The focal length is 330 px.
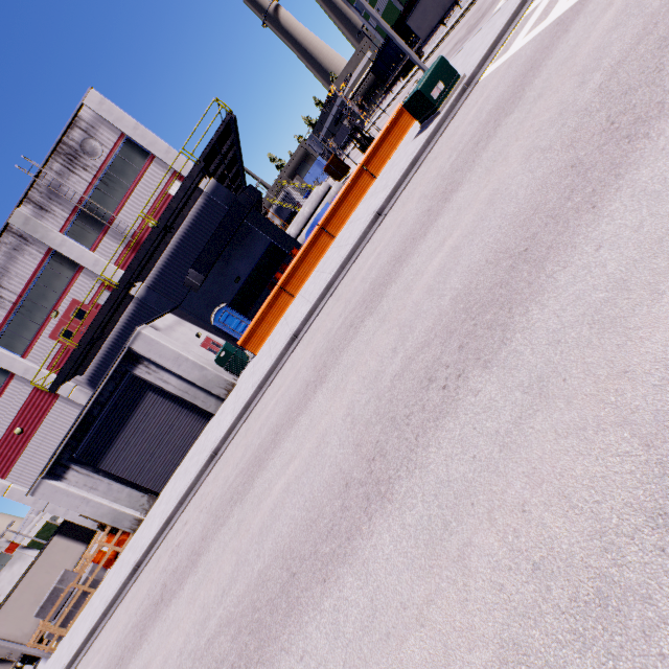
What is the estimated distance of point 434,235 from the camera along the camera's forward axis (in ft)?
21.9

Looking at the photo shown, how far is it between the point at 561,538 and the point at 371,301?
5821 millimetres

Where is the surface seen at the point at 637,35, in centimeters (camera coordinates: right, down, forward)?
(420, -415, 464)

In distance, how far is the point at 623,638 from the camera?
5.57 ft

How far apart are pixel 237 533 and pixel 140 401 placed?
11.5 m

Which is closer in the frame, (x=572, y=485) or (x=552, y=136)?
(x=572, y=485)

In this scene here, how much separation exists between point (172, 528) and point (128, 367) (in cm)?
718

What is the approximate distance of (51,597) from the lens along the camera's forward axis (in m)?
16.2

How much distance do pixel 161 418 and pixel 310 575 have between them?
14331 mm

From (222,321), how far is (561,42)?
1928 centimetres

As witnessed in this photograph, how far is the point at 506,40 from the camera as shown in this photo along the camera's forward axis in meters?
10.6

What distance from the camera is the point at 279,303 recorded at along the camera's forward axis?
1557cm

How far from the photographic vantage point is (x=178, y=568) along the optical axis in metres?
8.45

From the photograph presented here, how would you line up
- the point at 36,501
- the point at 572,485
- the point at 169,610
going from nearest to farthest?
the point at 572,485 → the point at 169,610 → the point at 36,501

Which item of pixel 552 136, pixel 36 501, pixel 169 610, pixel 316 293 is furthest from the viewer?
pixel 36 501

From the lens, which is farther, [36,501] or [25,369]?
[36,501]

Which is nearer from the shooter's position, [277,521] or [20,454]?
[277,521]

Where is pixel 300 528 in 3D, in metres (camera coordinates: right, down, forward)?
(-0.48, 2.76, 4.77)

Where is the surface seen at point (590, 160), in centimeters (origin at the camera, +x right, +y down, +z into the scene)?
(305, -207, 399)

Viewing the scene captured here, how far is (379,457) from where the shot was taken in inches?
164

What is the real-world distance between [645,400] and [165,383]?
16447 millimetres

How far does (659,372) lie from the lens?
86.9 inches

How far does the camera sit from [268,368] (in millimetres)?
11570
